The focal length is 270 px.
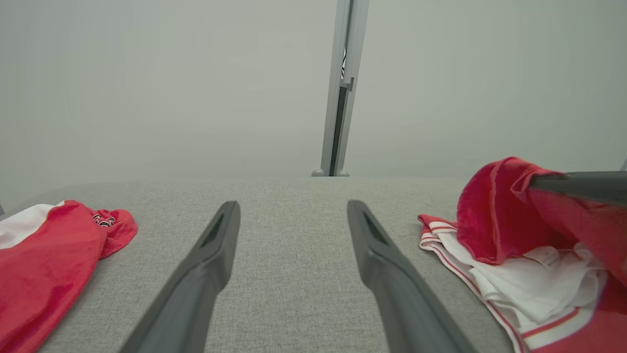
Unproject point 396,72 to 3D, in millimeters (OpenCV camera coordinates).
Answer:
(213, -266, 717)

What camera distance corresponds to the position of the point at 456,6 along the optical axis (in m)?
0.669

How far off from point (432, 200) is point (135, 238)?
0.397 meters

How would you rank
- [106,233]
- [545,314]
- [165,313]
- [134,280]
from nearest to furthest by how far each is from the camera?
[165,313]
[545,314]
[134,280]
[106,233]

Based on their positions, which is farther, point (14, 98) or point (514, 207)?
point (14, 98)

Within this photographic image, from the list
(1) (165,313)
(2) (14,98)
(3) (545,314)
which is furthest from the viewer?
(2) (14,98)

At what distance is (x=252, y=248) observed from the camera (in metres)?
0.280

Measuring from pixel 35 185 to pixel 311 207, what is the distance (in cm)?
82.4

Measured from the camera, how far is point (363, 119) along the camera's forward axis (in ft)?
2.493

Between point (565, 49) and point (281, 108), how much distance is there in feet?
2.610

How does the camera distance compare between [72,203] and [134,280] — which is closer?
[134,280]

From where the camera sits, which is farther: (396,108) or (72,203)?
(396,108)

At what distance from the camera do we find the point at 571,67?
2.555 ft

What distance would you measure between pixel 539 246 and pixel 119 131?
838mm

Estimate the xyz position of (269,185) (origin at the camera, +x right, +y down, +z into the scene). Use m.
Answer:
(-0.071, 0.014, 0.434)

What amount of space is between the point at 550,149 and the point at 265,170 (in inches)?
36.13

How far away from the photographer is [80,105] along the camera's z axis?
62.1cm

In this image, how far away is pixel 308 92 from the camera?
0.710 meters

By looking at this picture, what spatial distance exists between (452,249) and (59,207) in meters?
0.422

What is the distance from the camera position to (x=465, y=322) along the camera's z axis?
221 mm

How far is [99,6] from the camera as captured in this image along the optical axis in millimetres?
549

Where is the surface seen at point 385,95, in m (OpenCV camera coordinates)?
(0.190, -0.215, 0.740)

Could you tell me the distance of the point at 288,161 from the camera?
2.571ft
